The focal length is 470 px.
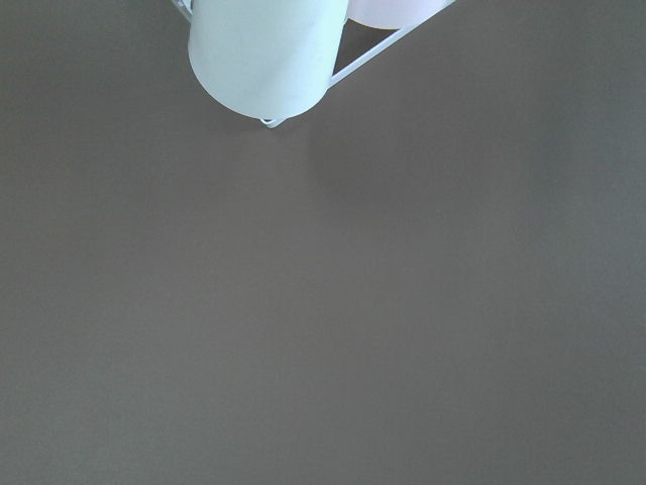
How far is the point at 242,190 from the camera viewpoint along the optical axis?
360mm

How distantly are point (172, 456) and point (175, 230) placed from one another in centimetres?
17.8

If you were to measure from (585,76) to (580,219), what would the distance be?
0.108 metres

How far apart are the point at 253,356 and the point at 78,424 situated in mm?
152

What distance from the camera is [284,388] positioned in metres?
0.364

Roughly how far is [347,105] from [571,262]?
0.207 meters

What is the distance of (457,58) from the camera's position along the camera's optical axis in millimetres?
355

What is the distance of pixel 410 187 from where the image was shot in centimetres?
35.7

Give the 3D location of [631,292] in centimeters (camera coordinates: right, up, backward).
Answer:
(23.3, -3.6, -35.4)

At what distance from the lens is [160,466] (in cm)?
37.0

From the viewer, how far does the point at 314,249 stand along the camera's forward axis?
35.9cm

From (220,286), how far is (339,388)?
0.121m

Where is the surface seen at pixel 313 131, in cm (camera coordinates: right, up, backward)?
(-0.8, 8.6, -35.8)

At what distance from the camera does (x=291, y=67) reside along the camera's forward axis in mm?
257

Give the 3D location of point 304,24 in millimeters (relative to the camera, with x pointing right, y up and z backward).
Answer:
(-10, 110, -234)

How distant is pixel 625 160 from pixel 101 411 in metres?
0.450

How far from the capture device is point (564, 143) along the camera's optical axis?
355 millimetres

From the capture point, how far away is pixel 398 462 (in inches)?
14.29
